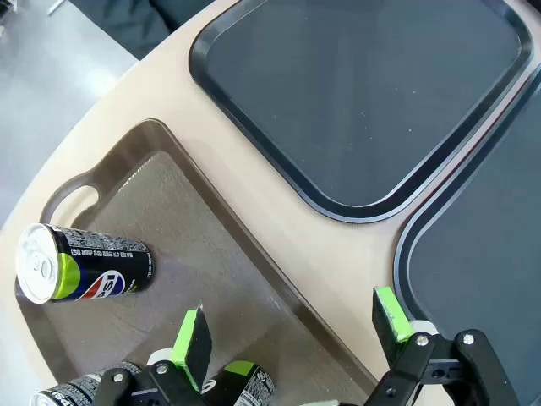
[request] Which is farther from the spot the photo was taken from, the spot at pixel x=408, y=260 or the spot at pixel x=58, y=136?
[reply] spot at pixel x=58, y=136
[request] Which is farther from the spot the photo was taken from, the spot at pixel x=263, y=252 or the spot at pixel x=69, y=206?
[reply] spot at pixel x=69, y=206
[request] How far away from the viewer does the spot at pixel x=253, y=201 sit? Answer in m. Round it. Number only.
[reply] 0.25
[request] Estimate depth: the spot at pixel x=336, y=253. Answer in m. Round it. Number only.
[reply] 0.24
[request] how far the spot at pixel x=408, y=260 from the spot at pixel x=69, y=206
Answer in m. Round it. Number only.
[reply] 0.34
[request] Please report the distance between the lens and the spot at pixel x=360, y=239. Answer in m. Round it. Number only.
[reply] 0.24
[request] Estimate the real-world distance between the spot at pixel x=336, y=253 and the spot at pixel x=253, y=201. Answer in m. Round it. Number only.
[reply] 0.08
